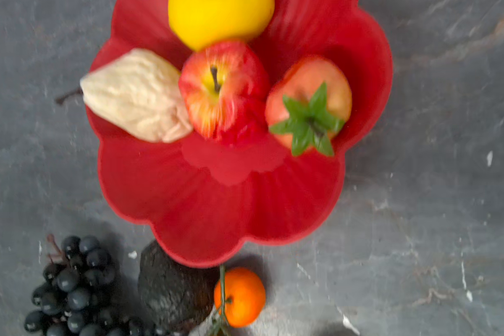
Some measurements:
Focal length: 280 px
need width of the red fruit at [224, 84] Just about 61 mm.
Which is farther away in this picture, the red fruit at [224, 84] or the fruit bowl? The fruit bowl is the farther one.
